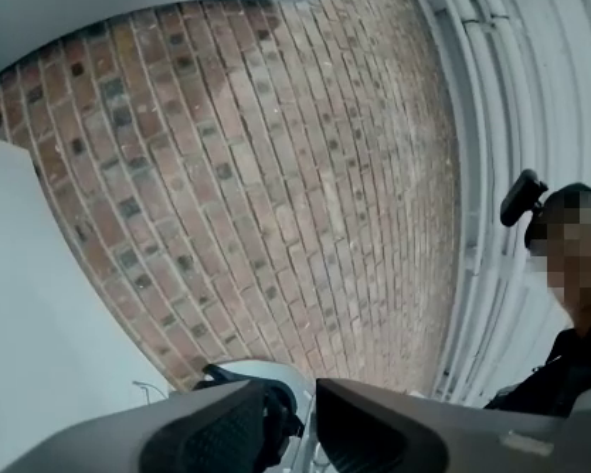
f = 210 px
What's the depth of the spot at pixel (138, 358) in this frame? Report lengths in centimeters. Answer in a sentence.
From the viewpoint of this photo, the spot at pixel (138, 358) is 40.1 centimetres away.

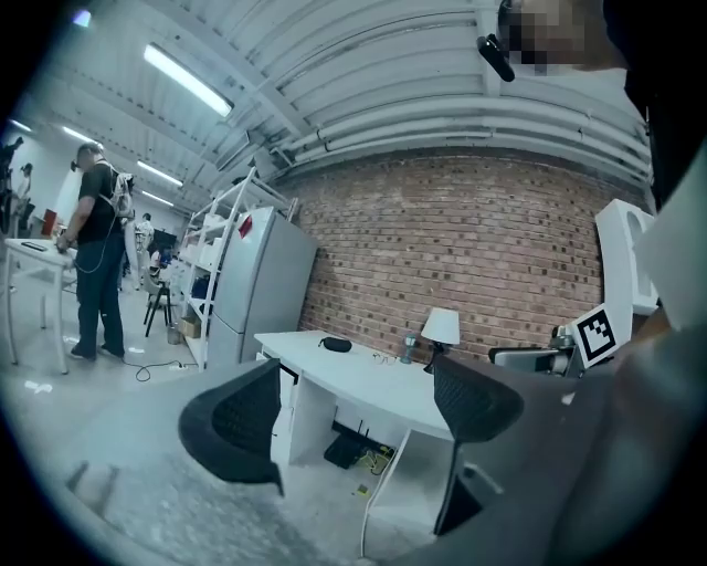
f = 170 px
What's the depth of the spot at pixel (334, 244) in this frame? Report lengths in centimeters. Answer in a sentence.
From the viewpoint of this photo, the spot at pixel (334, 244) is 147.4 centimetres away.

